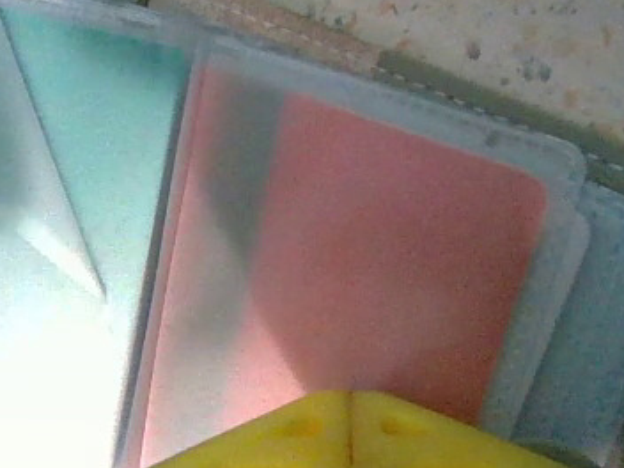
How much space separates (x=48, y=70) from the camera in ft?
0.318

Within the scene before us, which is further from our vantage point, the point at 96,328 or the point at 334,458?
the point at 96,328

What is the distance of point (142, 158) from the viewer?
101 mm

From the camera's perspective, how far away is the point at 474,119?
82 mm

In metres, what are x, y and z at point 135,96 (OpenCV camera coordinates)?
(-0.025, -0.020, 0.098)

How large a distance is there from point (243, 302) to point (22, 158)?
3.8 centimetres

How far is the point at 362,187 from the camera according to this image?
8.8 cm

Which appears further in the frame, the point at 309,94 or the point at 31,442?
the point at 31,442

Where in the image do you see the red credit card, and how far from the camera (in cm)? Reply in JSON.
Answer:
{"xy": [376, 252], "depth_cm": 8.9}

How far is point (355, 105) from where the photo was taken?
0.086m

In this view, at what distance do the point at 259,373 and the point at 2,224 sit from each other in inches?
1.70

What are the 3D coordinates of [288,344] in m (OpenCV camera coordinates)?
(-0.003, 0.015, 0.098)

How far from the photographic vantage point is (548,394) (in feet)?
0.272

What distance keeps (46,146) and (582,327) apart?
0.249 feet

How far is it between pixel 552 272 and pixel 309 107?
0.036 meters

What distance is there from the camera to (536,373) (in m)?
0.083

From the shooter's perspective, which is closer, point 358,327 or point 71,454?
point 358,327

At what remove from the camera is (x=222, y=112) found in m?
0.095
